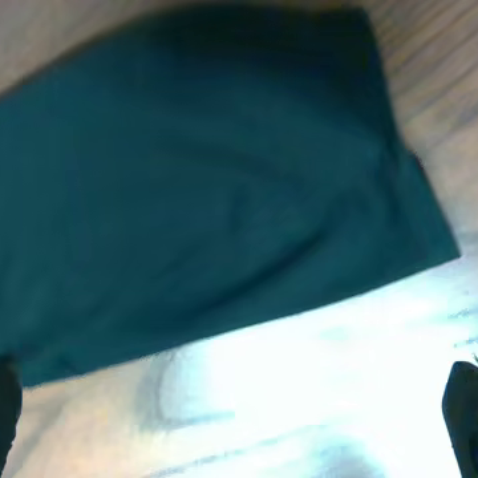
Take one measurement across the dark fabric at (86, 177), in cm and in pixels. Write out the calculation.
Physical size ~ 14.3 cm
Edge pixels: (55, 66), (136, 356)
Size in pixels = sqrt((136 - 55)**2 + (356 - 66)**2) = 301 px
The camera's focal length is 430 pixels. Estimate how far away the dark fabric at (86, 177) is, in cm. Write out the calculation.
Depth = focal length * physical size / size in pixels = 430 * 14.3 / 301 = 20.4 cm
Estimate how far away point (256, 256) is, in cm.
19.5
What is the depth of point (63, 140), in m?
0.197
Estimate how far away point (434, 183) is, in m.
0.173
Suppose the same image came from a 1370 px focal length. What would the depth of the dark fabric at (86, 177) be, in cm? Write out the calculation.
Depth = focal length * physical size / size in pixels = 1370 * 14.3 / 301 = 65.1 cm
